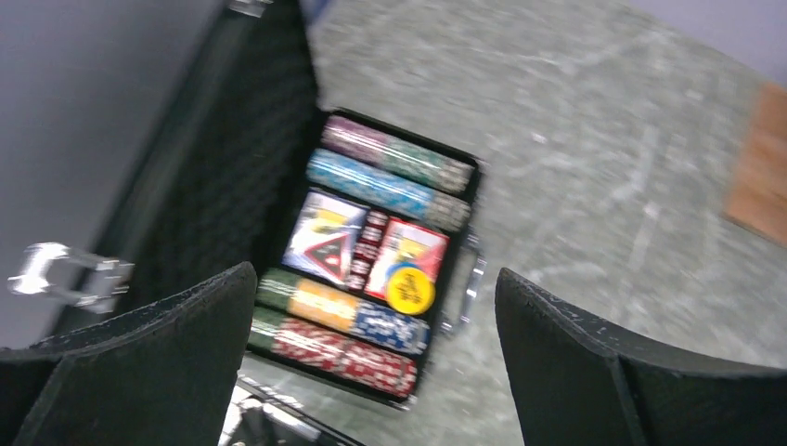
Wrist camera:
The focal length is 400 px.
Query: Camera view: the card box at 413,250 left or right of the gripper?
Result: right
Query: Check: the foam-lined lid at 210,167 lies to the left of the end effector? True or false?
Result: true
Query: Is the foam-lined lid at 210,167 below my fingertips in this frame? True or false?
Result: false
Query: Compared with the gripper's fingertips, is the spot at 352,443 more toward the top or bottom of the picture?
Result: bottom
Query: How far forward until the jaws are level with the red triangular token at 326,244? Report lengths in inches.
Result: 7.2
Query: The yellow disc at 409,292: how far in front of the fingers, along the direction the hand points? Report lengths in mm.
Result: 139
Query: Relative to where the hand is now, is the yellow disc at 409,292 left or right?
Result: right
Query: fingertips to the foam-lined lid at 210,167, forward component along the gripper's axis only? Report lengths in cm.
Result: 12.3
